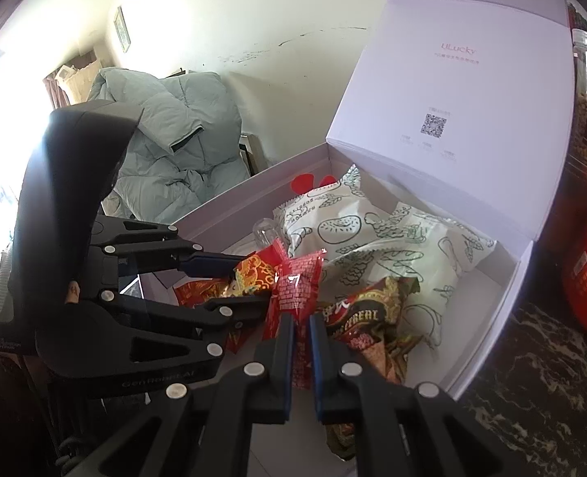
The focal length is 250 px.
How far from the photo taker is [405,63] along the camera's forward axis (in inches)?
7.15

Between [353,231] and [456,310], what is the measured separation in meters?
0.099

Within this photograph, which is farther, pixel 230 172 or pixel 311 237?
pixel 230 172

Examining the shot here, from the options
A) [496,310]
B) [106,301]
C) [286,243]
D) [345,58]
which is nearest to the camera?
[106,301]

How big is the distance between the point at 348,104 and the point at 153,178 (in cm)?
55.3

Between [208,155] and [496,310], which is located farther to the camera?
[208,155]

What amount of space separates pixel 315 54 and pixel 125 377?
567mm

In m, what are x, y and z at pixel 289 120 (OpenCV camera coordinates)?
(-0.011, -0.309, 0.609)

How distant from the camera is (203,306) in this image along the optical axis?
12.4 cm

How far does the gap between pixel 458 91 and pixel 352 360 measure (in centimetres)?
21.3

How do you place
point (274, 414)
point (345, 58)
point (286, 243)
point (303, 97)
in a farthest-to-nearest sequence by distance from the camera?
point (303, 97), point (345, 58), point (286, 243), point (274, 414)

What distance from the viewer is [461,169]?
15.4 cm

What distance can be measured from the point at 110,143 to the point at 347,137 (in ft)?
0.752

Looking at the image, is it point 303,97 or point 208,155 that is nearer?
point 303,97

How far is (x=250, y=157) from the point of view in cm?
85.0

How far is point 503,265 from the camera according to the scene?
0.142m

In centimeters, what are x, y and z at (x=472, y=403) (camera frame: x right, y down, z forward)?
(11.4, 10.3, 10.3)

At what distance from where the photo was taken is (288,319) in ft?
0.361

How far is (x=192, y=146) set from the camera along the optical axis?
65.8 centimetres

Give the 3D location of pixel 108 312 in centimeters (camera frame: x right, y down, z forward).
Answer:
(-8.5, 3.2, 8.8)

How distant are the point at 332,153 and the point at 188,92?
0.652m

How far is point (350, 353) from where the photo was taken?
8.5 cm

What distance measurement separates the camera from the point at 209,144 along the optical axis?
27.03 inches
